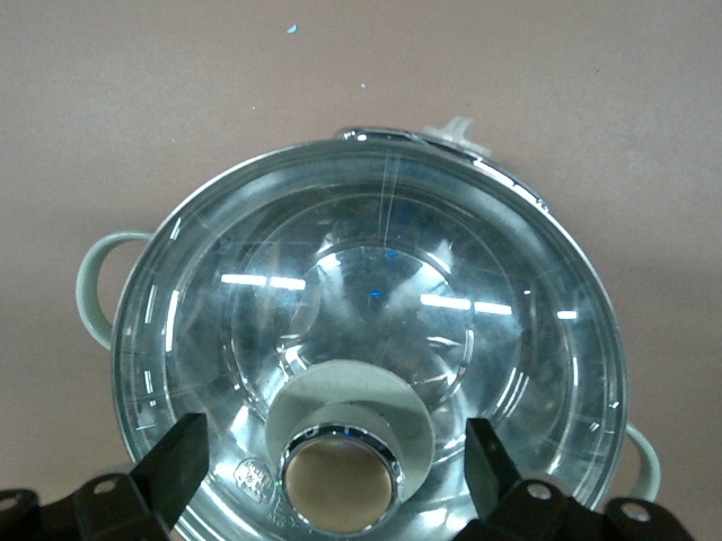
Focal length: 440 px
At what distance from the camera does the spot at [491, 262] appear, in centimeters? Roughly is fine. Write numbers in words.
Answer: Twenty-four centimetres.
Out of the spot at [176, 201] and the spot at [498, 340], which one is the farther away?
Answer: The spot at [176, 201].
What is the distance between the camera and the spot at [429, 285], in centimeters? Roughly is fine. Write numbers in words.
Answer: Twenty-eight centimetres.
